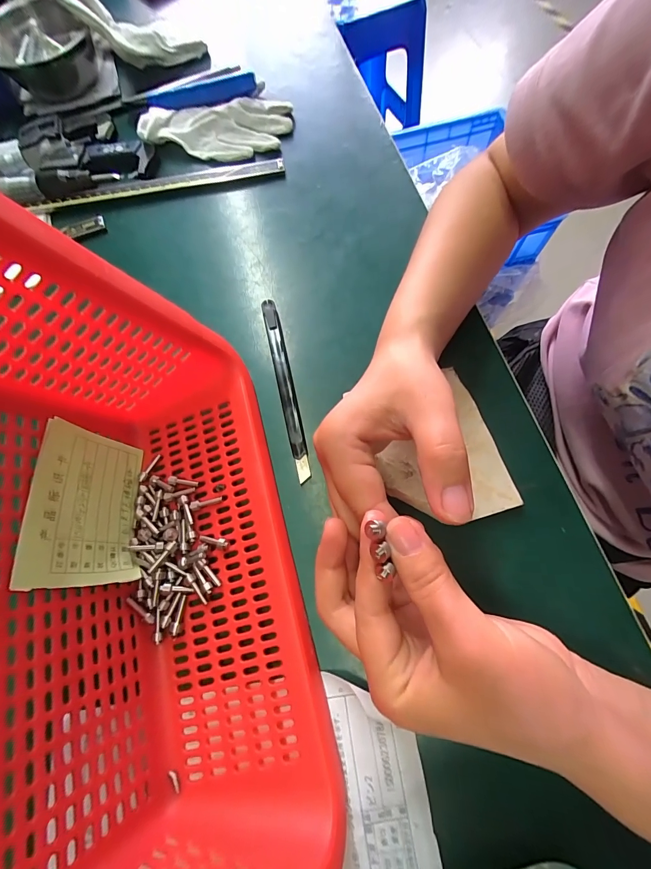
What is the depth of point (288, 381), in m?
0.264
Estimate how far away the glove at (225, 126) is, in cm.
36.3
